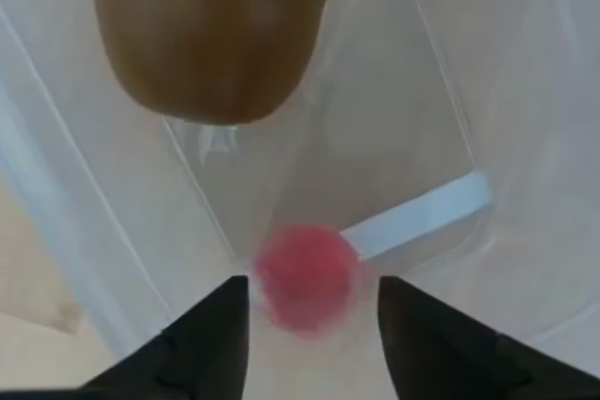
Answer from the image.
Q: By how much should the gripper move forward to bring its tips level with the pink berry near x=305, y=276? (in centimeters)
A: Looks like 3.1cm.
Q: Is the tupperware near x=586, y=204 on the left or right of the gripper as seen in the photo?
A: It's right for the tupperware near x=586, y=204.
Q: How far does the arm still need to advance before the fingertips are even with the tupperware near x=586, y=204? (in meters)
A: That'd be 0.040m.
